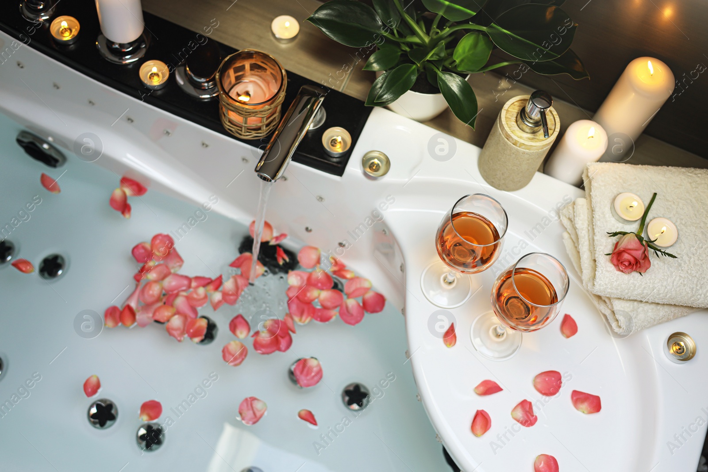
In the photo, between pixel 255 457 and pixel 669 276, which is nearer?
pixel 669 276

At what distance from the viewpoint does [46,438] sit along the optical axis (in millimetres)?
1051

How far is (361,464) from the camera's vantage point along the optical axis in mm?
1053

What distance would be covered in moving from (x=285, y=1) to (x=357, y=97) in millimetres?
267

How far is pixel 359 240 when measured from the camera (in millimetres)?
1032

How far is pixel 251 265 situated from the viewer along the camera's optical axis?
116 centimetres

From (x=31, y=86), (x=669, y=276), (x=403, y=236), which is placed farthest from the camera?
(x=31, y=86)

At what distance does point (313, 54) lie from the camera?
100 cm

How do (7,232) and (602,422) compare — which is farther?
(7,232)

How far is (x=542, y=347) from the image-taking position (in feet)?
2.66

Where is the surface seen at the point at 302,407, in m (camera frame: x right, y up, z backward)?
(-0.11, -0.36, -1.09)

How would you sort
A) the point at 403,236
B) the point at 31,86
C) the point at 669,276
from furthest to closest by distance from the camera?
1. the point at 31,86
2. the point at 403,236
3. the point at 669,276

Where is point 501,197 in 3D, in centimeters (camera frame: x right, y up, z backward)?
(25, 6, -86)

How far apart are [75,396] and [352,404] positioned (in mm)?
578

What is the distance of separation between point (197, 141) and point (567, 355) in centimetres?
73

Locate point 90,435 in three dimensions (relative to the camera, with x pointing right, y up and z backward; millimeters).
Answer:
(-539, -408, -1061)

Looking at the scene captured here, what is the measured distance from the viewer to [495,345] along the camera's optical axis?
803mm

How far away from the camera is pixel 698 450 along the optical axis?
72cm

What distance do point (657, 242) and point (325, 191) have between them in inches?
21.2

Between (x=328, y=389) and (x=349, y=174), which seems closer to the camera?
(x=349, y=174)

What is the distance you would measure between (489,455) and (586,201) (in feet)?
1.36

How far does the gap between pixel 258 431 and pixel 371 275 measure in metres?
0.40

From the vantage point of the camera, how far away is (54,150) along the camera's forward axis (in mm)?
1171
